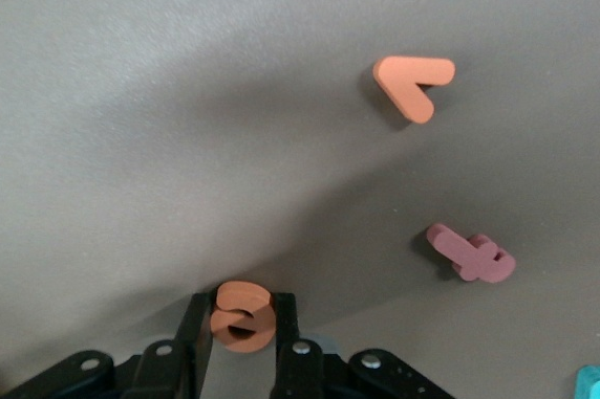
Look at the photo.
I'd like the real length of the dark red letter @ (469, 257), please. No need to be exact.
=> 3 centimetres.
Would the dark red letter @ (469, 257) go between two walls 3 centimetres apart? (Y/N)
=> Y.
